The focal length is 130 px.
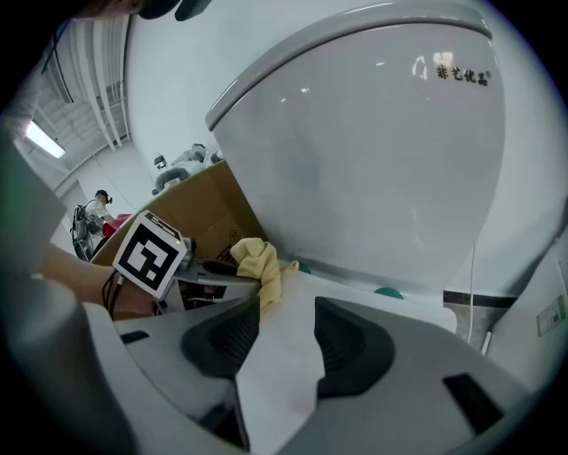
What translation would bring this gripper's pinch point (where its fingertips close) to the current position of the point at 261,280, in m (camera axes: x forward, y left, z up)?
(0.096, 0.032, -0.028)

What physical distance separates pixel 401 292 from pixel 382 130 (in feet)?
0.749

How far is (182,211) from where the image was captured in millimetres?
250

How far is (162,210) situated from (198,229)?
9.1cm

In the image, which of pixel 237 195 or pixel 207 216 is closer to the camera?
pixel 207 216

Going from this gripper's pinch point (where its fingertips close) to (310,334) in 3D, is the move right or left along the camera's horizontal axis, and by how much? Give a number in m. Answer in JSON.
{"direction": "right", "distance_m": 0.038}

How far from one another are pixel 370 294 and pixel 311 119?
0.696 ft

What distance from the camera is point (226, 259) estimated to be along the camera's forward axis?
34.8 cm

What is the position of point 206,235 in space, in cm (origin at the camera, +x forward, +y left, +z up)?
(30.1, 19.7, -1.4)

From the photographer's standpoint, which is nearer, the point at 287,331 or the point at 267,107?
the point at 267,107

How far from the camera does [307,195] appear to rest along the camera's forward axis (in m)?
0.167

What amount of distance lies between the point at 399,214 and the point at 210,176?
1.199 ft

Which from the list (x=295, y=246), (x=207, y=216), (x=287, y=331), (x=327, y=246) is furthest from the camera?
(x=207, y=216)

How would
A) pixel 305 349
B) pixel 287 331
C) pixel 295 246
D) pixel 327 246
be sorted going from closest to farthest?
pixel 305 349
pixel 287 331
pixel 327 246
pixel 295 246

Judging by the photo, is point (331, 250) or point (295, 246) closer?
point (331, 250)

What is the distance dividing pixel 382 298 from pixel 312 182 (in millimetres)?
170

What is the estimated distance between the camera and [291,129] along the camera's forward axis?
11.9 cm

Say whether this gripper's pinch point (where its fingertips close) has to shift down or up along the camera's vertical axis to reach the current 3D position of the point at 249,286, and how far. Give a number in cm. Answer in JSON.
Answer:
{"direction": "down", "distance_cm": 3.2}

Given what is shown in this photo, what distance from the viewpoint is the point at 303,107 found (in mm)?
98

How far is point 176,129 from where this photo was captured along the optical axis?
590mm

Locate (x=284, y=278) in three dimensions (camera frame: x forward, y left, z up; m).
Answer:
(0.226, 0.003, -0.087)

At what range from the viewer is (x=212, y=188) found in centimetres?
29.8

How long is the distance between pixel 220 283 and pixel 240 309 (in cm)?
10.0

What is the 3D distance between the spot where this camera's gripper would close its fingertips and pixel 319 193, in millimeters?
116

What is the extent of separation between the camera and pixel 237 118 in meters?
0.140

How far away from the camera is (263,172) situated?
183mm

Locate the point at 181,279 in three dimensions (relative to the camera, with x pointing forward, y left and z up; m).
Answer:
(0.123, 0.117, -0.056)
